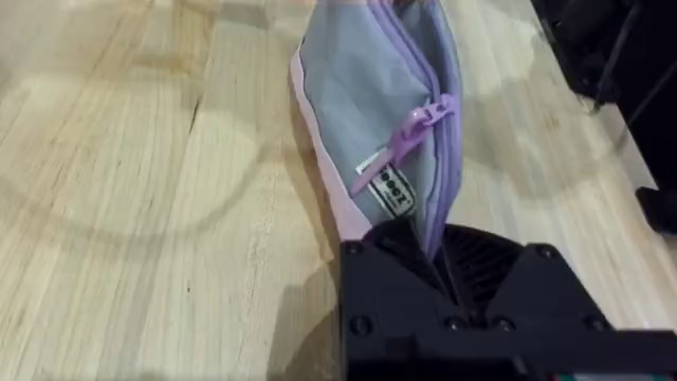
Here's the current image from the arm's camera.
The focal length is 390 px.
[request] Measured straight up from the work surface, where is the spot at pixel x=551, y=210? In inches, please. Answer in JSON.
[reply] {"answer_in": 0.0}
